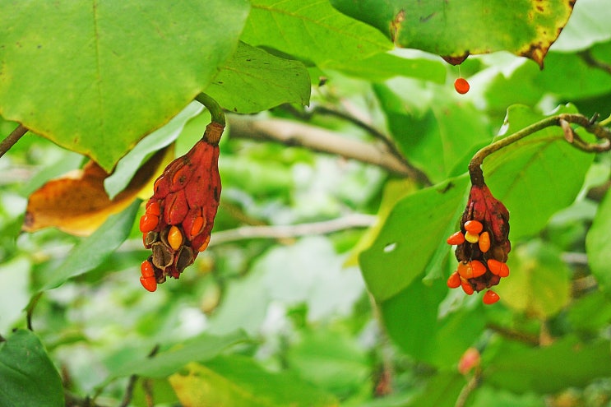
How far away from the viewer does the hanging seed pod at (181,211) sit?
The distance from the camera to the hanging seed pod at (181,211) is 42.7 cm.

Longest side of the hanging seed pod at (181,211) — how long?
The longest measurement of the hanging seed pod at (181,211) is around 7.7 cm.

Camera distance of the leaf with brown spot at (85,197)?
The camera sees the leaf with brown spot at (85,197) at a depth of 55.7 cm.

